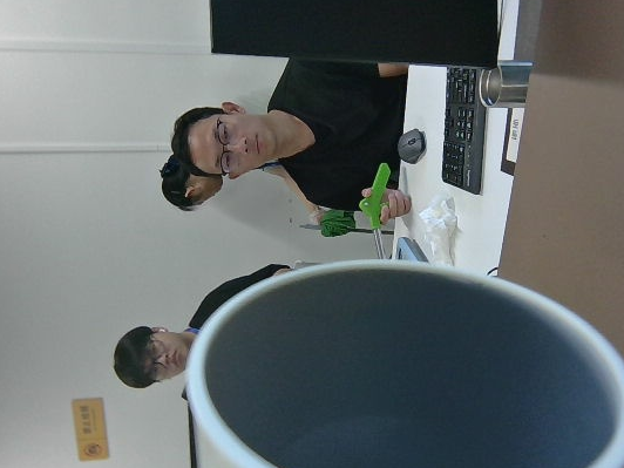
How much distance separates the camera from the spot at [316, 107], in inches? 54.6
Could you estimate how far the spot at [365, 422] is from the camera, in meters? 0.160
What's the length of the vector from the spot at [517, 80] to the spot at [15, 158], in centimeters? 230.5
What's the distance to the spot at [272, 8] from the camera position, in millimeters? 531
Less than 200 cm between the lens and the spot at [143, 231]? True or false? False.
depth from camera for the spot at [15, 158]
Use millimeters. 2359
